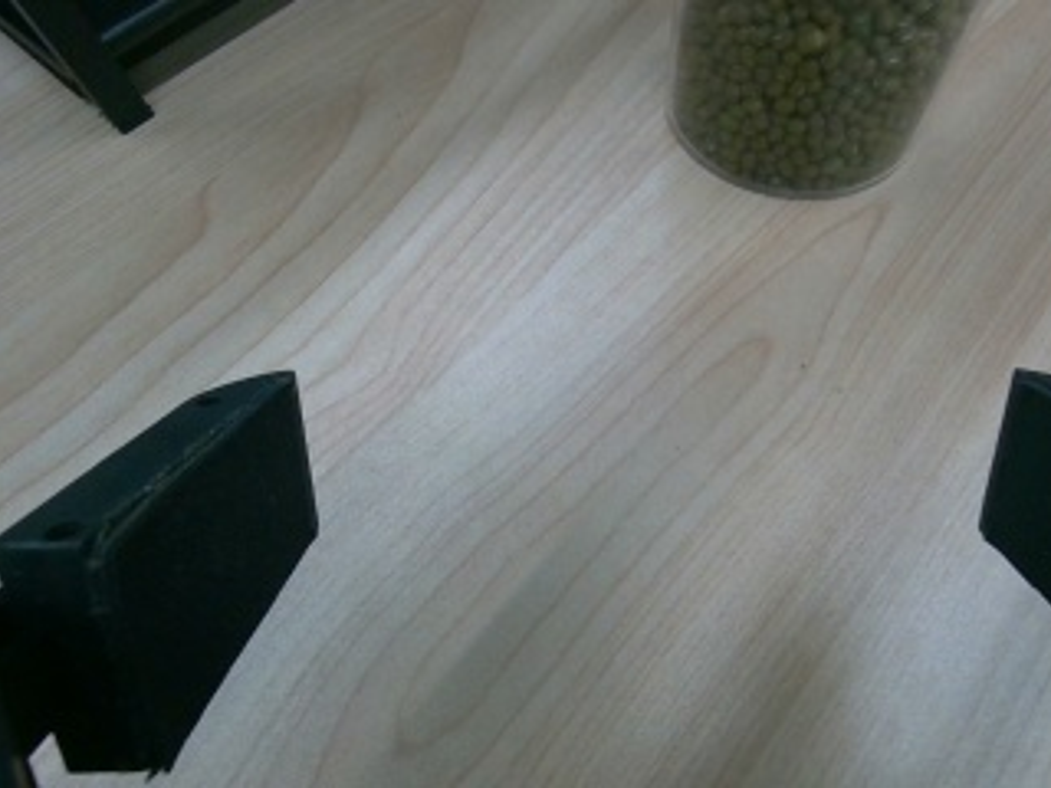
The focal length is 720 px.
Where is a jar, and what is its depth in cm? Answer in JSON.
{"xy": [816, 90], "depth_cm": 10.6}
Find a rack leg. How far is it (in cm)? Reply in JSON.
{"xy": [90, 64], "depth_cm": 12.4}
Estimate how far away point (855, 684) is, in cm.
8.9
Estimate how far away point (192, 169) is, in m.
0.13
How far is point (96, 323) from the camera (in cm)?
11.2
